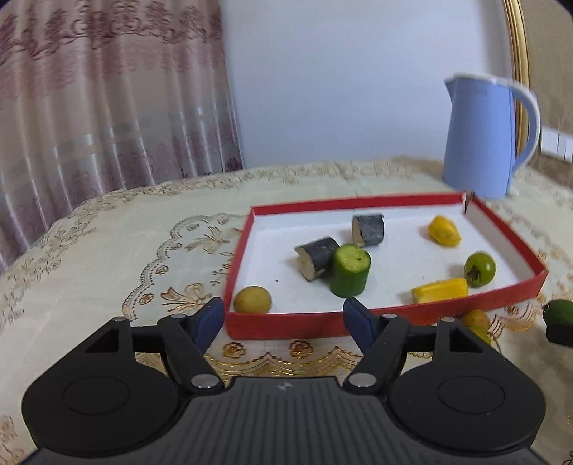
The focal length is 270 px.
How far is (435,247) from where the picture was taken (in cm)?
28.5

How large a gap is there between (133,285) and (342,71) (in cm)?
113.6

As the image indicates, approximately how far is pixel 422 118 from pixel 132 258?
1176mm

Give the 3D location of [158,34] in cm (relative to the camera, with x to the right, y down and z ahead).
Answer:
(-50.0, -80.9, 74.6)

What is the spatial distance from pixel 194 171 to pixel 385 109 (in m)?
0.91

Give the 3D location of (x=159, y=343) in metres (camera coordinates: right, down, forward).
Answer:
(-0.045, 0.038, 0.084)

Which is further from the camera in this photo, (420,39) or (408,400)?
(420,39)

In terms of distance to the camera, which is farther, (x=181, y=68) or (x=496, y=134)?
(x=181, y=68)

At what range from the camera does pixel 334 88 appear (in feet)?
3.40

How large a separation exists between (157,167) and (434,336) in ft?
3.36

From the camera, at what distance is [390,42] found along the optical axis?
83.4cm

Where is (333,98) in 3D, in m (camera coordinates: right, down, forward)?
(0.218, -0.619, 1.063)

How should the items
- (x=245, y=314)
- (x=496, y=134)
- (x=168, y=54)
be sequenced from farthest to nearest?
(x=168, y=54) > (x=496, y=134) > (x=245, y=314)

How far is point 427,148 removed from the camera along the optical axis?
104.0 centimetres

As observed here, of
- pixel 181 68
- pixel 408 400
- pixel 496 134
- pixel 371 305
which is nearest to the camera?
pixel 408 400

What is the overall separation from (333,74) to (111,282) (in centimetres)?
114.1

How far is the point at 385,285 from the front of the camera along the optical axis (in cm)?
24.4

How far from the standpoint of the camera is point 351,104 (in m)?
1.05

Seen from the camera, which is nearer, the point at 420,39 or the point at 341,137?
the point at 420,39

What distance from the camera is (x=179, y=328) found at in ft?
0.28

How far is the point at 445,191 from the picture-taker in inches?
17.18

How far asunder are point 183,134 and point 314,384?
120.1 cm

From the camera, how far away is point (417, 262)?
26.8cm
